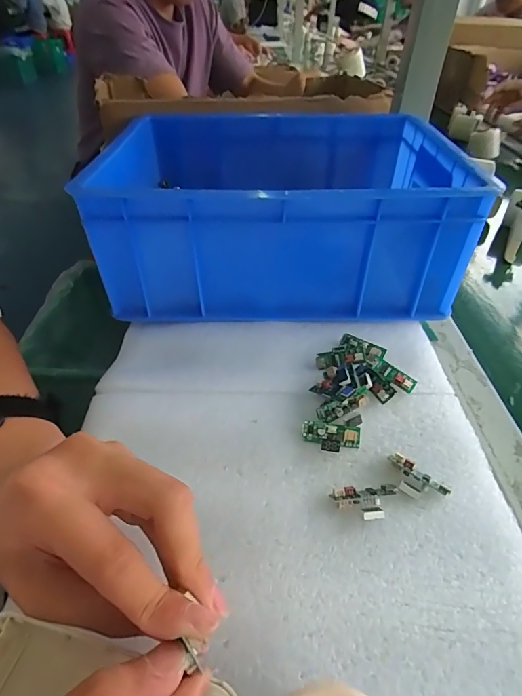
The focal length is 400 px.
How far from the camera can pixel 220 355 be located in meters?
0.346

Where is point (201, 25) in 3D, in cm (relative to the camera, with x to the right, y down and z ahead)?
(-15.3, -83.3, 103.3)

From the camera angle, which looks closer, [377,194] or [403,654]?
[403,654]

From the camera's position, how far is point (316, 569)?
210 millimetres

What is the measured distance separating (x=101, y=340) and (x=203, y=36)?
32.80 inches

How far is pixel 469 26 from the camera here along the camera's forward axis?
4.409ft

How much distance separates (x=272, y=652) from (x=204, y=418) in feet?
0.472

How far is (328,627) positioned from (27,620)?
0.133 m

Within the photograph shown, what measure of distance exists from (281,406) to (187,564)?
15.1 centimetres

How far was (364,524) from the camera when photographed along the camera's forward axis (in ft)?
0.747

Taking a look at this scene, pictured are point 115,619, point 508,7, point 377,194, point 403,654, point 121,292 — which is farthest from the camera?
point 508,7

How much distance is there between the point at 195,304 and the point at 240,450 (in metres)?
0.160

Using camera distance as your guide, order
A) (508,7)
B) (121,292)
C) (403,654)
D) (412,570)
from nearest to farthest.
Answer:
(403,654) < (412,570) < (121,292) < (508,7)

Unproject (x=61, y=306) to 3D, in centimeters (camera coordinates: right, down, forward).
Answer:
(-53.2, -11.1, 106.5)

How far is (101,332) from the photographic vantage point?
1048 mm

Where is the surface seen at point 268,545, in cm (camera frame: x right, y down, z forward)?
(0.4, 10.8, 21.9)

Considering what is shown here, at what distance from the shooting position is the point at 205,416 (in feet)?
0.946

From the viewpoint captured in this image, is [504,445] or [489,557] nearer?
[489,557]

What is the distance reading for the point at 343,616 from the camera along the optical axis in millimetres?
194

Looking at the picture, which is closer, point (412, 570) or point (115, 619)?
point (115, 619)

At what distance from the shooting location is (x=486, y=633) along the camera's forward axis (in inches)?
7.55

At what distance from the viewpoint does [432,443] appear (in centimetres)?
27.1

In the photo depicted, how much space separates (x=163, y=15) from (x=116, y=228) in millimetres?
912
